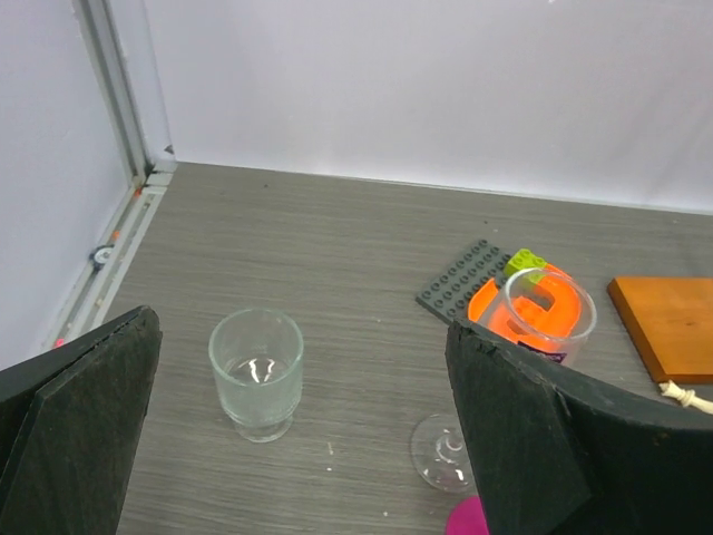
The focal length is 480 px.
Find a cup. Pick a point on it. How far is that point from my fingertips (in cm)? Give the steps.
Where the fingertips would meet: at (302, 328), depth ≈ 14.9 cm
Cup: at (255, 344), depth ≈ 38.8 cm
Ahead = object depth - fingertip depth = 38.8 - 14.9 = 23.9 cm
Right of the fingertips ≈ -4.3 cm
Down from the fingertips ≈ 4.3 cm
Total distance = √(ahead² + right² + down²) = √(23.9² + (-4.3)² + 4.3²) = 24.7 cm
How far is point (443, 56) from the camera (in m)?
0.542
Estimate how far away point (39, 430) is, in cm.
8.3
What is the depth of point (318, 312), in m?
0.506
